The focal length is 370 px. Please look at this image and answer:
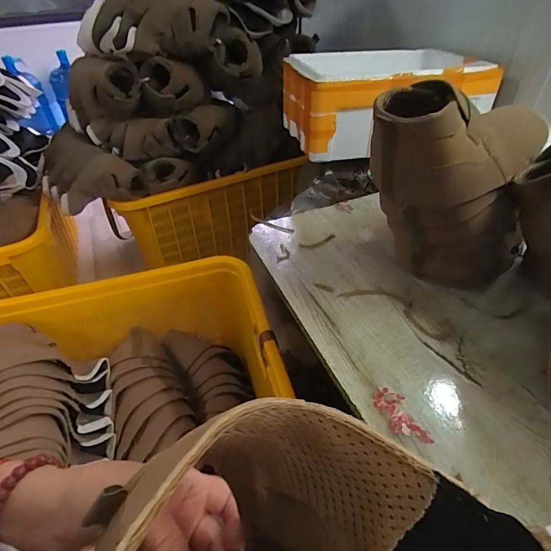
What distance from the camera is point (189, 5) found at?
0.83 m

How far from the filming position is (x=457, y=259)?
0.50 meters

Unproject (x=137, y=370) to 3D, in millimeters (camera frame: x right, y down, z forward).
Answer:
(-288, 198, 763)

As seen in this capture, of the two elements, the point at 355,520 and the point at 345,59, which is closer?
the point at 355,520

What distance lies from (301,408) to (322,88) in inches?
26.77

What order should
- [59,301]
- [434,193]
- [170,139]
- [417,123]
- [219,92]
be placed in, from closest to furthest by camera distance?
[417,123] < [434,193] < [59,301] < [170,139] < [219,92]

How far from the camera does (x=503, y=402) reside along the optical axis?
0.42 meters

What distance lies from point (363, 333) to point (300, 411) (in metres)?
0.35

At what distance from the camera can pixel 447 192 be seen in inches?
16.59

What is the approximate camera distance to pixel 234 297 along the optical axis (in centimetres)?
87.9

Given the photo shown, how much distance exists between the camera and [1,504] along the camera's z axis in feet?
0.74

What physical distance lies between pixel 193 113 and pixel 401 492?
1.07 meters

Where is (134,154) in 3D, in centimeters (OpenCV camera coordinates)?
(-41.9, -36.0, 108.8)

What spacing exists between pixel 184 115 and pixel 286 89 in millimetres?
319

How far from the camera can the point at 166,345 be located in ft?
2.89

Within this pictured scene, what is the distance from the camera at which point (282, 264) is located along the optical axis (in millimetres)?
604

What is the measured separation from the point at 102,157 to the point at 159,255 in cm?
36.2

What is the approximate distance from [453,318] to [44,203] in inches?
44.56

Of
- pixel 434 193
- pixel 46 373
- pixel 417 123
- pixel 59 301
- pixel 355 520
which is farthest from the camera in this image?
pixel 59 301

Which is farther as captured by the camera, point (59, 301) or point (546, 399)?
point (59, 301)

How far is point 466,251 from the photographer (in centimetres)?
48.7

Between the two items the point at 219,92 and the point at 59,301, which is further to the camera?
the point at 219,92

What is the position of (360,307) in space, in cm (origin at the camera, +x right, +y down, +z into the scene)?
(12.2, 4.6, 52.6)
